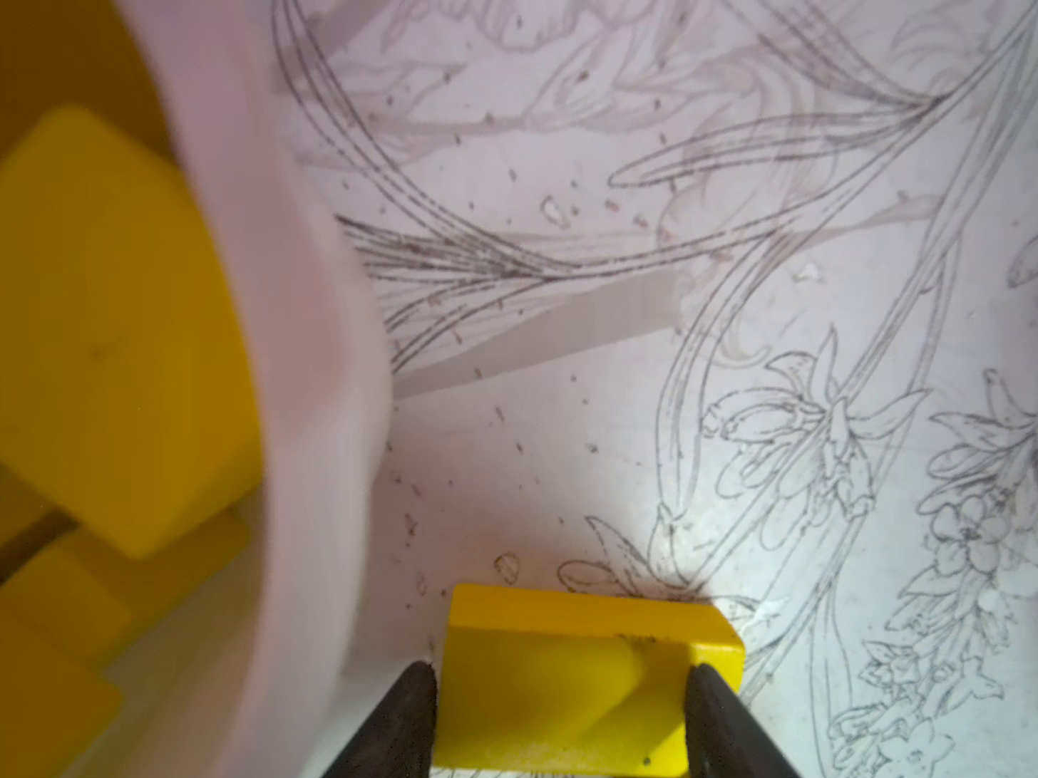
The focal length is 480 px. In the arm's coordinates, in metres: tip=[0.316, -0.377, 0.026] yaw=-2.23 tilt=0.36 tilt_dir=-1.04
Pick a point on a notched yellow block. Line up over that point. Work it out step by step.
Notched yellow block: at (556, 630)
Spot straight below the gripper: (564, 691)
Error right in the image: about -0.001 m
Error up in the image: about 0.013 m
Image right, in the arm's axes = (cos(yaw), sin(yaw)) = (cos(-2.23), sin(-2.23)) = (-0.612, -0.790)
Image up, in the arm's axes = (-sin(yaw), cos(yaw)) = (0.790, -0.612)
Move = error right * image right + error up * image up = -0.001 * (-0.612, -0.790) + 0.013 * (0.790, -0.612) = (0.011, -0.007) m
Target = tip + move = (0.316, -0.377) + (0.011, -0.007) = (0.327, -0.384) m
Distance to move = sqrt(0.011^2 + (-0.007)^2) = 0.013 m
Lined up already (within 0.02 m)? 0.013 < 0.02, so yes
